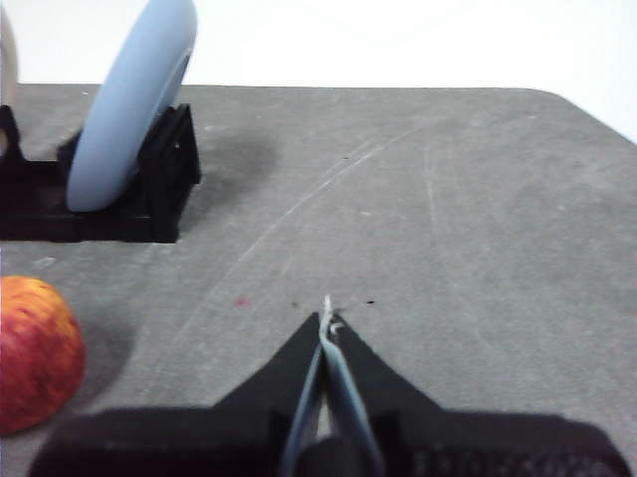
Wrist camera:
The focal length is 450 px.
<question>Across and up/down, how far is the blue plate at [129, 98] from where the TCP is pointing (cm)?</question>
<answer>12.1 left and 5.2 up</answer>
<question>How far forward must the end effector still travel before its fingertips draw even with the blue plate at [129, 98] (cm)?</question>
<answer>17.5</answer>
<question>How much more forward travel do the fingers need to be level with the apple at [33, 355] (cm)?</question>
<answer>5.9</answer>
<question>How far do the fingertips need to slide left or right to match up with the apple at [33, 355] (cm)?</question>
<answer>13.5 left</answer>
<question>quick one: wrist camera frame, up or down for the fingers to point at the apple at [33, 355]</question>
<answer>down</answer>
